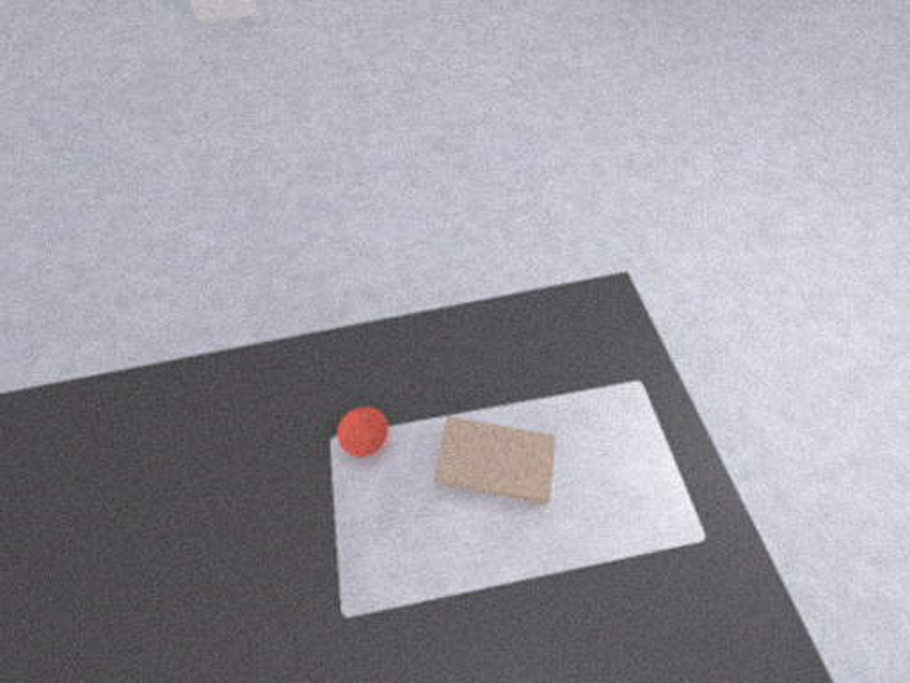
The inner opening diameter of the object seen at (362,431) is 8.0 cm.
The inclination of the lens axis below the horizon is 61 degrees.
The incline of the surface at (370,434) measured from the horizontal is 1 degree.
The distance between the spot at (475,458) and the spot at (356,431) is 20.5 cm.
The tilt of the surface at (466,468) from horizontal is 0 degrees.
